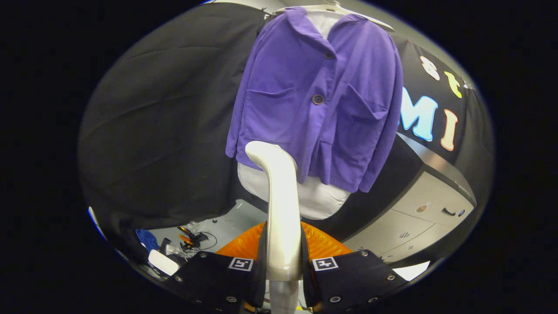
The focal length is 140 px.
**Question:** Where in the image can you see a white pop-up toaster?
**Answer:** no white pop-up toaster in this image

**Question:** Where in the image do you see a purple buttoned jacket, and how far from the camera (in mm)?
**Answer:** (304, 100), 260 millimeters

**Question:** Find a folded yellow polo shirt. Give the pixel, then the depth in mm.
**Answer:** folded yellow polo shirt not visible

**Question:** What's the camera depth reading for the cream plastic garment steamer in mm?
**Answer:** 122

**Question:** Compute the depth of pixel (326, 151) in camera coordinates. Answer in mm.
**Answer:** 271

